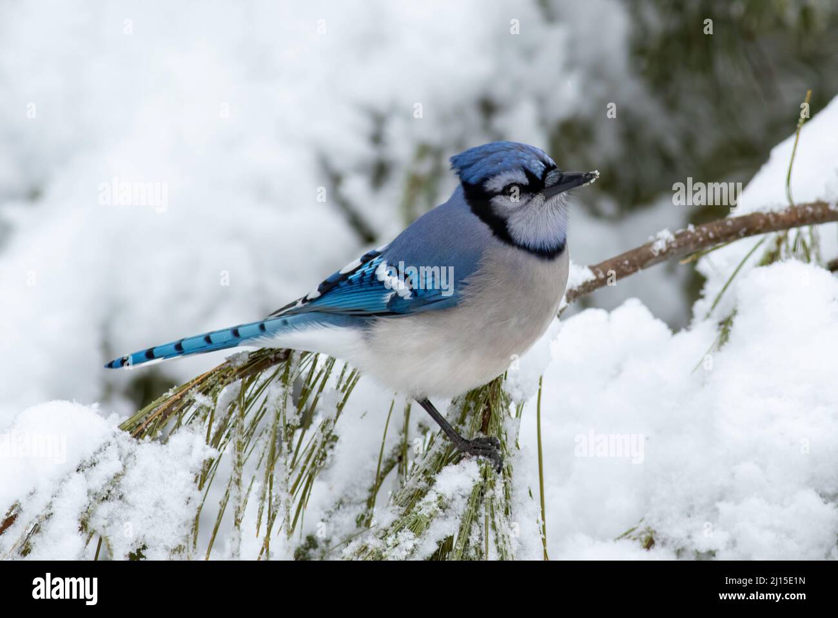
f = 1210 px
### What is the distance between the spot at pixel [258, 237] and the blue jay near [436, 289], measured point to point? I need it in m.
0.179m

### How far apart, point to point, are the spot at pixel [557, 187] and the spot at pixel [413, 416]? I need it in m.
0.134m

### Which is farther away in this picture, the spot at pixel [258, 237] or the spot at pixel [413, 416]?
the spot at pixel [258, 237]

